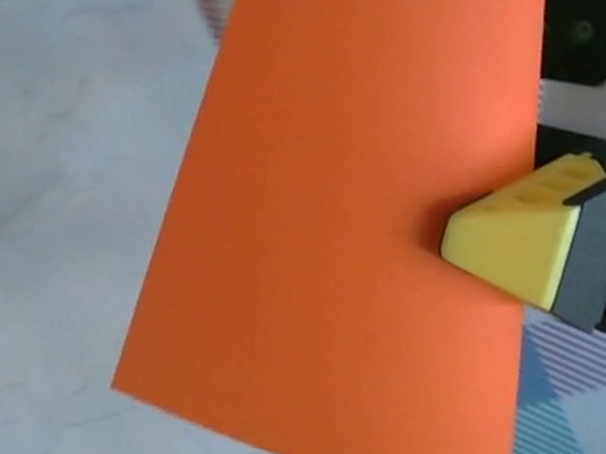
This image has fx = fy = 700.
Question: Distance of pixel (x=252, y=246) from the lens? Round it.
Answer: ~21 centimeters

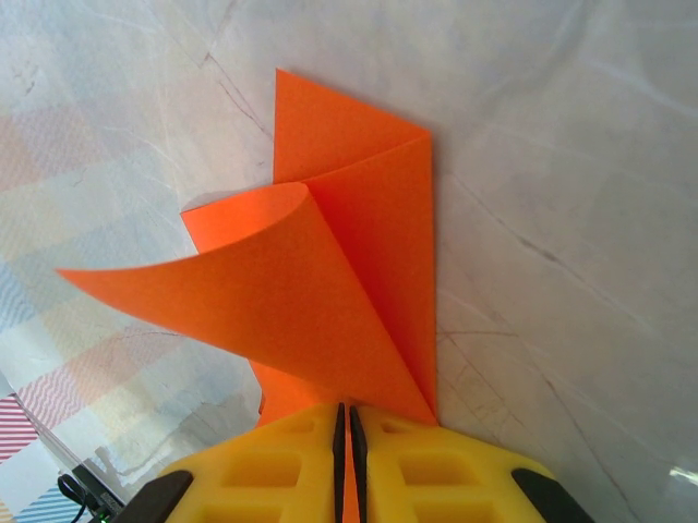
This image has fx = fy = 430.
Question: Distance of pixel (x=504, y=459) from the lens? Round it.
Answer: ~7 centimeters

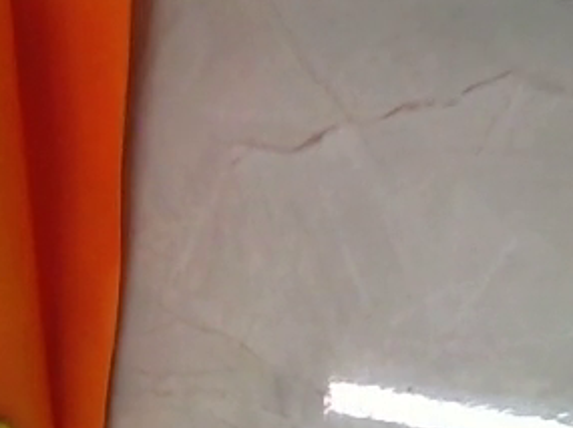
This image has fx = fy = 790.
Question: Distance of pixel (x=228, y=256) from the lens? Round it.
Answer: ~20 centimeters

